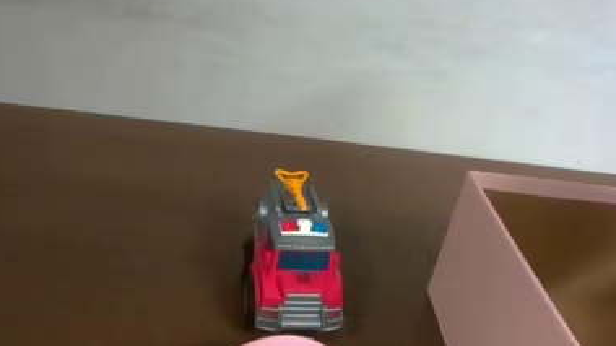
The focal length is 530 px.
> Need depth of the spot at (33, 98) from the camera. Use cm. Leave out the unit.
61.0
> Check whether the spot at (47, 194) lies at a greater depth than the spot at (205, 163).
No.
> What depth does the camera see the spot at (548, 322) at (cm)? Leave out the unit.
24.4
